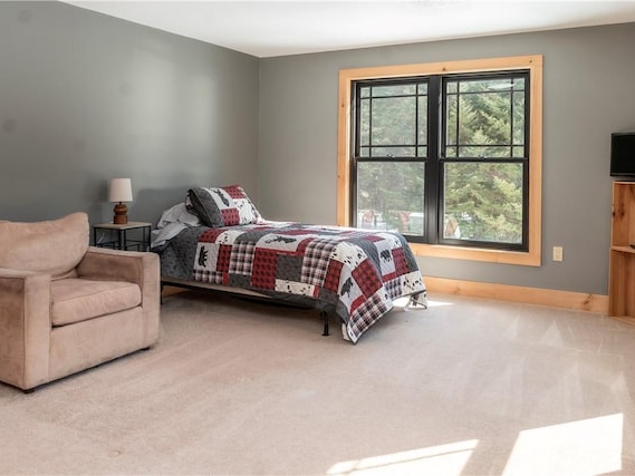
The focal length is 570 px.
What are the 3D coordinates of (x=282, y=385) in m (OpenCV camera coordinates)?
(-0.18, 0.76, 2.97)

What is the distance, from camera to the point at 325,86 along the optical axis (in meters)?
5.81

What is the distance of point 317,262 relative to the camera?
3895mm

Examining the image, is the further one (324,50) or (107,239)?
(324,50)

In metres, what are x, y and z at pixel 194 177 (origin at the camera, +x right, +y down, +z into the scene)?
(-1.16, -0.57, 5.42)

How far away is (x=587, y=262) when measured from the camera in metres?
4.68

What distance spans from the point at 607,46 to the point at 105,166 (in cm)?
407

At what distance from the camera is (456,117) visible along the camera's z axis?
5.24m

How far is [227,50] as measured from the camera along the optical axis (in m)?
5.69

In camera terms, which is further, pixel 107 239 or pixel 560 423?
pixel 107 239

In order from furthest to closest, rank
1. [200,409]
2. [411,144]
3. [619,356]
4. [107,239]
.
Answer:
1. [411,144]
2. [107,239]
3. [619,356]
4. [200,409]

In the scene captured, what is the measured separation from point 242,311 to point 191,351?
108 cm

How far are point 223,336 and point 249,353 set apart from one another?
1.49 ft

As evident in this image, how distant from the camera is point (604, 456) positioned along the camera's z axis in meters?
2.20

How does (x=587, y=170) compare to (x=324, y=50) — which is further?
(x=324, y=50)

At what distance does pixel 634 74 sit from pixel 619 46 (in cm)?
25

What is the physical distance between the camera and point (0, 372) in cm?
289

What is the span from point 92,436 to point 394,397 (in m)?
1.38

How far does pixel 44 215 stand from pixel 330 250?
6.69ft

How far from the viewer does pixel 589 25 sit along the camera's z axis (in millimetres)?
4543

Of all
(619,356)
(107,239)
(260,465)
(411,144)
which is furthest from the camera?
(411,144)

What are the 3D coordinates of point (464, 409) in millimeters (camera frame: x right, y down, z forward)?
(685, 799, 2655)

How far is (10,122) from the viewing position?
3.83m
